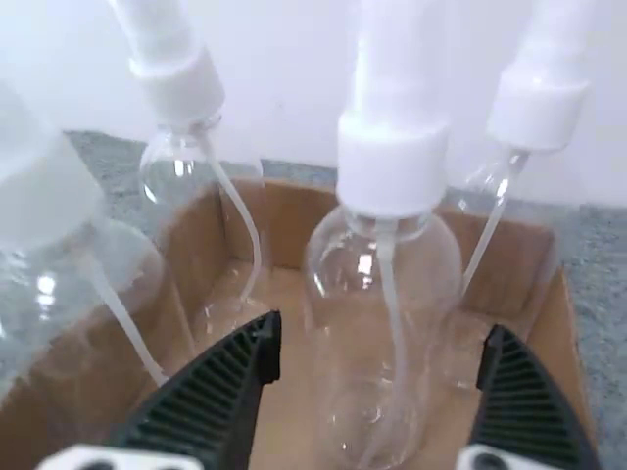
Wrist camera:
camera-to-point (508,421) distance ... 9.2 cm
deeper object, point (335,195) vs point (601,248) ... point (601,248)
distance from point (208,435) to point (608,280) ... 21.8 cm
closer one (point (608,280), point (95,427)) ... point (95,427)
